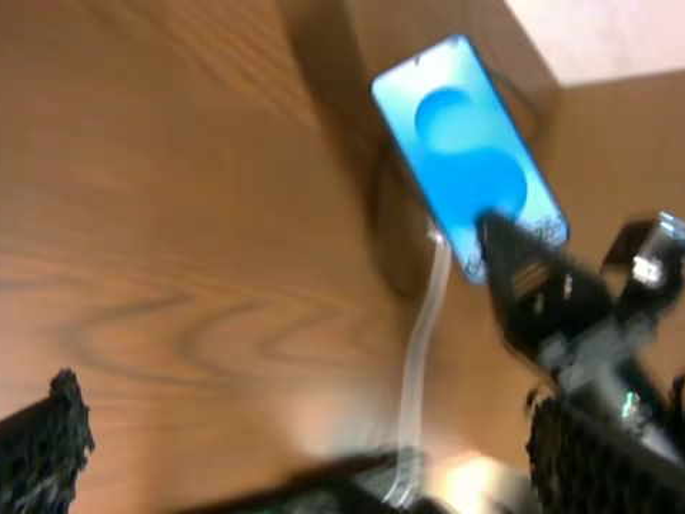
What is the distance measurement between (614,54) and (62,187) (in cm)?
96.1

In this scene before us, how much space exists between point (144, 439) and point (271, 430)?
0.510 feet

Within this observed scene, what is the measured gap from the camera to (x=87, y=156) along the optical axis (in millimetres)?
307

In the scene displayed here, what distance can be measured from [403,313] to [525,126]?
20.46 inches

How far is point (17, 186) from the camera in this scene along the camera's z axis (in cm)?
27.7

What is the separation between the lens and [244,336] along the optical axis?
448mm

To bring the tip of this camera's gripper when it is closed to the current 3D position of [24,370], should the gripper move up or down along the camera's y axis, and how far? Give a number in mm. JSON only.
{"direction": "down", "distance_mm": 43}

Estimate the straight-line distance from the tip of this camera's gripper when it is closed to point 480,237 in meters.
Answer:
0.239

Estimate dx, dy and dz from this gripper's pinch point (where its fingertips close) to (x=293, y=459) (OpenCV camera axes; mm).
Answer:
(-51, 202, 442)

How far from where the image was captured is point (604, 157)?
0.930m

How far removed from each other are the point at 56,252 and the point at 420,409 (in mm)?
630

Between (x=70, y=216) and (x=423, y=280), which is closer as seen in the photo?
(x=70, y=216)

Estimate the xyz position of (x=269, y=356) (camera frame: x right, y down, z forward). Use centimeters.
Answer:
(-7.7, 10.3, 47.9)

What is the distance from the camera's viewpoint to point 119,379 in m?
0.351

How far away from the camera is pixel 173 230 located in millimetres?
369

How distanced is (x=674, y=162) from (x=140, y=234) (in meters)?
0.918

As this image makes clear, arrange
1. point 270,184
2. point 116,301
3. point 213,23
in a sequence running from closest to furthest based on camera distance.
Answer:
1. point 116,301
2. point 213,23
3. point 270,184

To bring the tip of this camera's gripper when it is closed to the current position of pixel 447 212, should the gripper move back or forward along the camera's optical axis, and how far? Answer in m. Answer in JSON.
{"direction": "forward", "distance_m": 0.214}

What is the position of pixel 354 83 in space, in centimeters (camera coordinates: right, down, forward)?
(1.3, -19.2, 51.5)

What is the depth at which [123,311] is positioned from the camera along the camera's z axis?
1.133ft

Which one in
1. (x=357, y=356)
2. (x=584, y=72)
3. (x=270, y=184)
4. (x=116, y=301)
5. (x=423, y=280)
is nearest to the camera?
(x=116, y=301)

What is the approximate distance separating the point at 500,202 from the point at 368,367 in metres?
0.383

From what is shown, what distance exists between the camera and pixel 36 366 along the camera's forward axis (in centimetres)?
30.2

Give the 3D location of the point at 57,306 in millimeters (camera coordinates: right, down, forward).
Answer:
(-197, 34, 307)

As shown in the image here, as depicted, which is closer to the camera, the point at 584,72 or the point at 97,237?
the point at 97,237

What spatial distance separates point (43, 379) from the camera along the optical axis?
307mm

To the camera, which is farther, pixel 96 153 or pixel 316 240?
pixel 316 240
